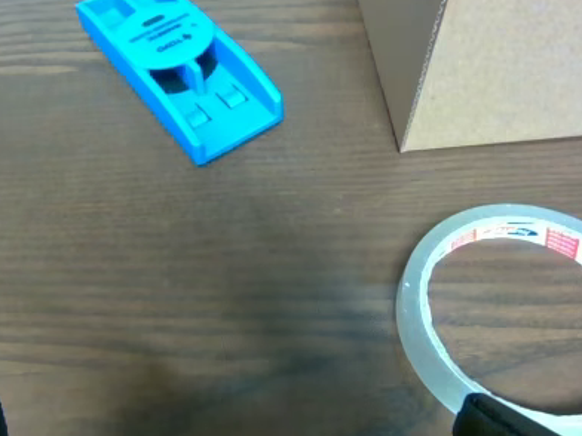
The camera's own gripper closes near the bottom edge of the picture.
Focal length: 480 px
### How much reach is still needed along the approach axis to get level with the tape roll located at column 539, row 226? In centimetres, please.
about 10.6 cm

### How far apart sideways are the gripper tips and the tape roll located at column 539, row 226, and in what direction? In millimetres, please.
right: 127 mm

